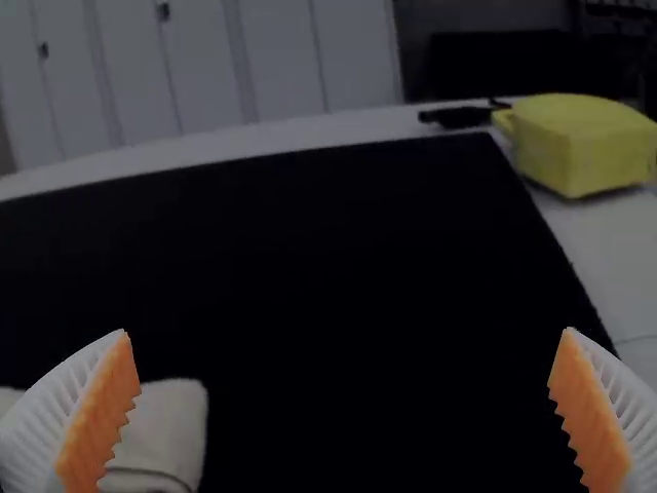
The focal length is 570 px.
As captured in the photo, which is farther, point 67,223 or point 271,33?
point 271,33

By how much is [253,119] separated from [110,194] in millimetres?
2833

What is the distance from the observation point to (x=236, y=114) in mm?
3560

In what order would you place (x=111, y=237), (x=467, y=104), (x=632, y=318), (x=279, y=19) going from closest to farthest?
(x=632, y=318) < (x=111, y=237) < (x=467, y=104) < (x=279, y=19)

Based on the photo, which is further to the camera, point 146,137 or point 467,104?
point 146,137

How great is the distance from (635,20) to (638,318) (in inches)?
151.38

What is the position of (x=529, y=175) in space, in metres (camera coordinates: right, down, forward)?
(0.242, -0.103, 0.670)

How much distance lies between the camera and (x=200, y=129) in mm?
3608

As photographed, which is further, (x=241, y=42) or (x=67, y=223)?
(x=241, y=42)

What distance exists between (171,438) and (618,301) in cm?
38.5

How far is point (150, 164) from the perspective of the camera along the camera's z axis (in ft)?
3.235

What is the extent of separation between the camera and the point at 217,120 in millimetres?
3582

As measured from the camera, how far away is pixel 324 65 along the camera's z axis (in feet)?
11.080

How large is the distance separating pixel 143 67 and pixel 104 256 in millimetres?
3166

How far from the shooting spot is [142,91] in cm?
347.4

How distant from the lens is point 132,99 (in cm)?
350.3

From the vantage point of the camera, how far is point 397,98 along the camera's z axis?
3472mm

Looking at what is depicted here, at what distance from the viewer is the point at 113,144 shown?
12.037ft

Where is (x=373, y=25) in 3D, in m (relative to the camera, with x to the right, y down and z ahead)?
(0.228, -1.424, 3.225)

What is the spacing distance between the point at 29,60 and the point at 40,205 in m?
3.289

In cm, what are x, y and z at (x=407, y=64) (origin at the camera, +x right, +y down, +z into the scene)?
(50.5, -137.4, 382.1)

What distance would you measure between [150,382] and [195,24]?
330.7 cm

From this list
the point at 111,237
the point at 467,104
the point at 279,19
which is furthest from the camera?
the point at 279,19
